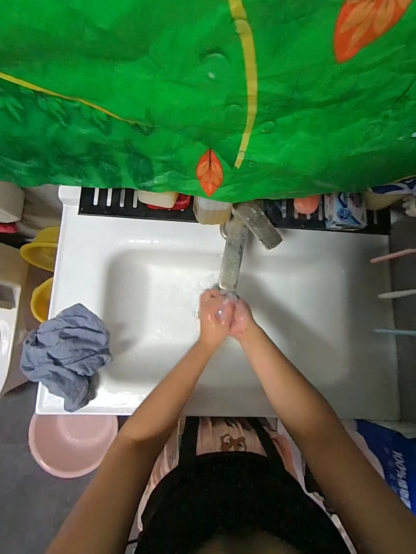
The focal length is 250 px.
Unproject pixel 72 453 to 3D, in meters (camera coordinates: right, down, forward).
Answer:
(-0.601, 0.781, 1.089)

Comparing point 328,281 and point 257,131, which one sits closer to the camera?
point 257,131

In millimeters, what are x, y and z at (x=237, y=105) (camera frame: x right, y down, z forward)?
(18, -106, 153)

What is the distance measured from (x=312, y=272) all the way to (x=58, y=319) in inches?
25.32

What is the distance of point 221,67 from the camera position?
130 mm

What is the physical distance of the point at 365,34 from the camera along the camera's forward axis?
10.6cm

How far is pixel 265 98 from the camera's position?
14.5 centimetres

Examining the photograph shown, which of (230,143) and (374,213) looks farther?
(374,213)

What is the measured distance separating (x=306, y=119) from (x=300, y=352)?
0.635 meters

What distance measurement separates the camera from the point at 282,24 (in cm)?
10.6

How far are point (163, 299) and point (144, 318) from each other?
74mm

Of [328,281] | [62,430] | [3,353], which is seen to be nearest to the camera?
[328,281]

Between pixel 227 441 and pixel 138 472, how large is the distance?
0.585ft

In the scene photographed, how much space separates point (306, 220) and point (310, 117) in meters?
0.332

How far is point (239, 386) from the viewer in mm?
600

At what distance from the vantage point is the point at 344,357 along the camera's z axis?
627 millimetres

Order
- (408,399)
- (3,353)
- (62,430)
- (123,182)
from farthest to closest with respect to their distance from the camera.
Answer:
(62,430) → (3,353) → (408,399) → (123,182)

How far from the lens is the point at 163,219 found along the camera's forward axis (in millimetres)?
456

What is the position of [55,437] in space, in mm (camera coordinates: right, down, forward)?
(-663, 697, 1070)

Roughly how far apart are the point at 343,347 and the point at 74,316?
657 mm

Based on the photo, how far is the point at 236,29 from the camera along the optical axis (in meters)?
0.110

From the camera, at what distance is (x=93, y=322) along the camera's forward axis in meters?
0.559

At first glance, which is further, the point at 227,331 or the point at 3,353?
the point at 3,353
